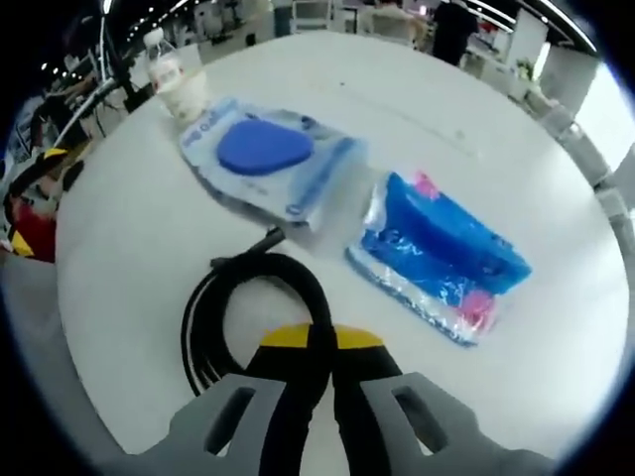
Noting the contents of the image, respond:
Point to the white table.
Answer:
(129, 227)

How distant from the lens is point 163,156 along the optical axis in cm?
21.1

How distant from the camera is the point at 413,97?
0.882 ft

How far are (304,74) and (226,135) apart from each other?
0.221 metres

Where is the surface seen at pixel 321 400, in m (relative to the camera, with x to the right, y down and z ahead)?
(0.000, 0.106, 0.103)

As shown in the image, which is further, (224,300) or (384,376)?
(224,300)

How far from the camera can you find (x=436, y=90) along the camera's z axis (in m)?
0.299

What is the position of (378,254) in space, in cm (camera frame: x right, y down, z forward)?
(3.9, 1.4, 14.1)

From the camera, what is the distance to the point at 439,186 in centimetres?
18.0

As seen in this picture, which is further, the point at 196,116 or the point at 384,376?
the point at 196,116

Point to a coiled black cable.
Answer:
[242, 302]

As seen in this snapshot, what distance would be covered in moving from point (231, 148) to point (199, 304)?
0.492ft

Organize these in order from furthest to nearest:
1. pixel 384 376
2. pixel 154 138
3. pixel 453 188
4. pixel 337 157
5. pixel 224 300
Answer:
pixel 154 138, pixel 453 188, pixel 337 157, pixel 224 300, pixel 384 376

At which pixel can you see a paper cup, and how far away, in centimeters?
(185, 97), 17.7 centimeters

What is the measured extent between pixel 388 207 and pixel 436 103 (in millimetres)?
287

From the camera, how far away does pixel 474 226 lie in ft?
0.392

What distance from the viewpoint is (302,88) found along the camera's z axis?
10.68 inches

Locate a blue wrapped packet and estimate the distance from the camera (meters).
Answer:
(442, 252), 0.130 meters

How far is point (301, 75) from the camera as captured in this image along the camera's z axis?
0.988 feet

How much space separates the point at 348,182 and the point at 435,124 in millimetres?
180

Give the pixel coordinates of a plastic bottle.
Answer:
(160, 57)

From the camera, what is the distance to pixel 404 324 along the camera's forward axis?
0.126m
